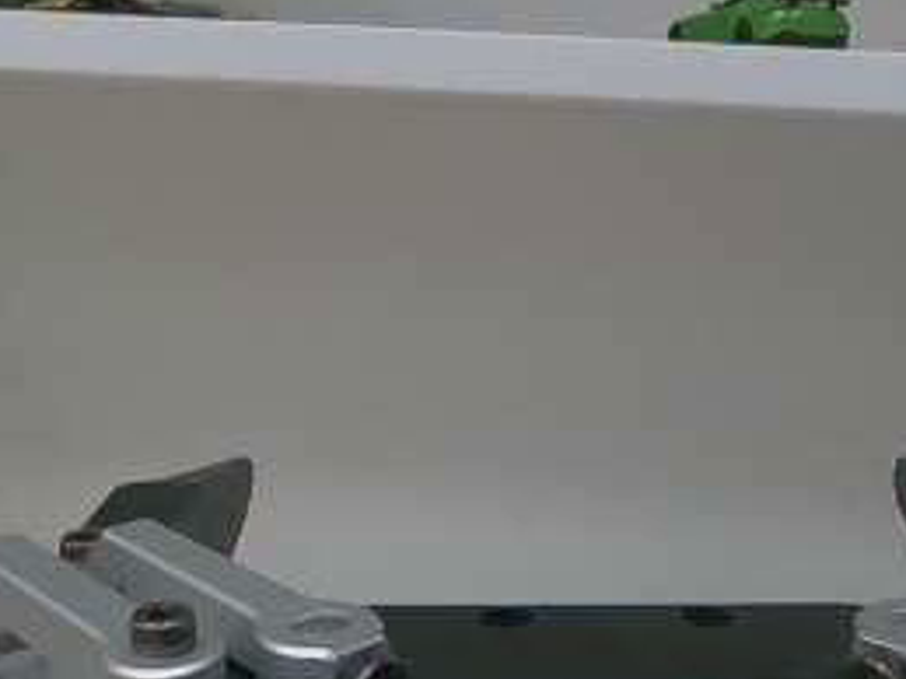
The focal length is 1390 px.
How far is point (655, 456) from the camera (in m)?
0.651
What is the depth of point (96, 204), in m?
0.658
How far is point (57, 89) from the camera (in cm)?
65.9
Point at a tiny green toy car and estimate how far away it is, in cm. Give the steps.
Location: (767, 12)
Endpoints: (691, 14), (848, 20)
Apparent size = √((848 - 691)² + (20 - 14)²) = 157 px
Physical size ≈ 5.8 cm
Distance from the camera = focal length × physical size / apparent size = 1390 × 5.8 / 157 = 51.4 cm
